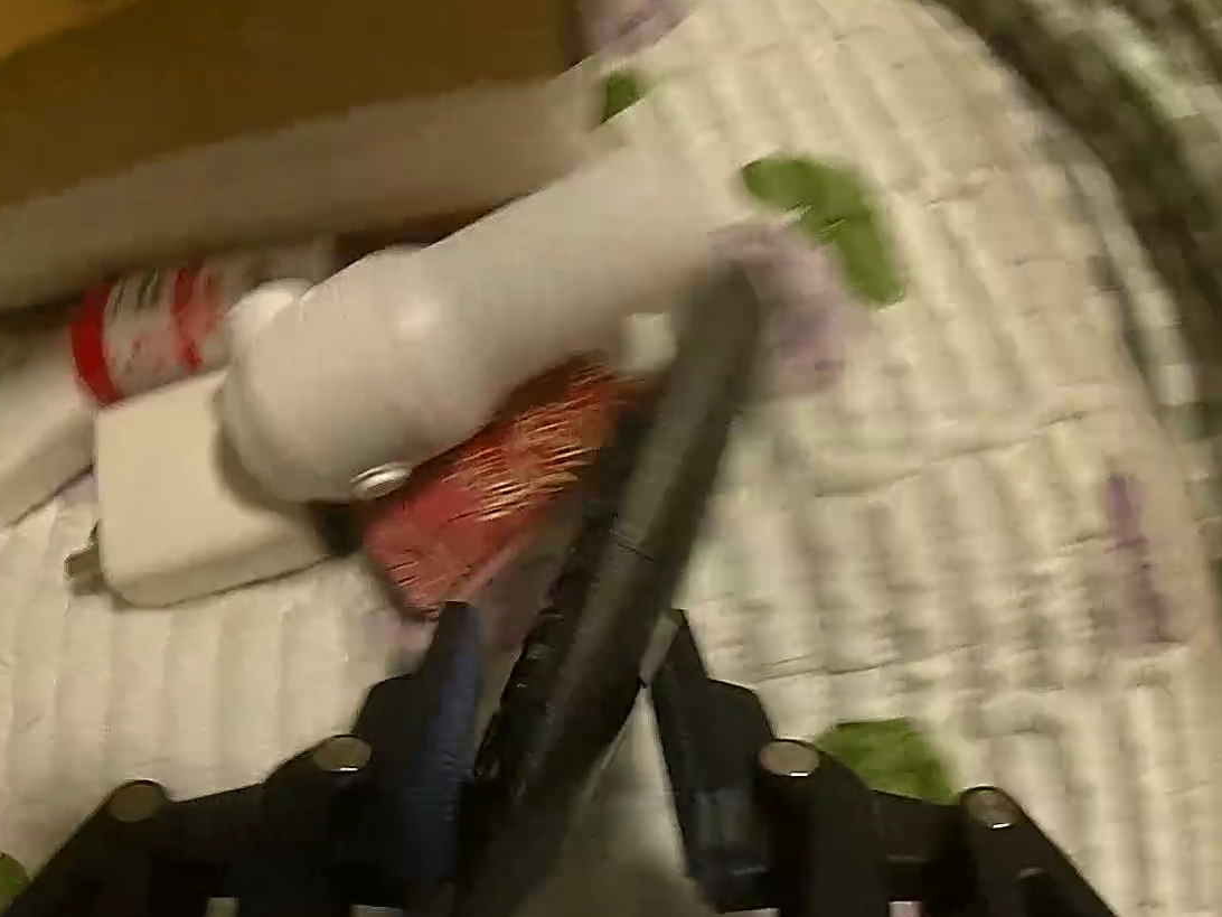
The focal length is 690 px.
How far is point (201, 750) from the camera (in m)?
0.14
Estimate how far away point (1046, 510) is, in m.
0.13
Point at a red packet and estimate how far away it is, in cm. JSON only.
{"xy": [473, 499], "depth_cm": 15.6}
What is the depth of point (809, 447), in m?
0.15
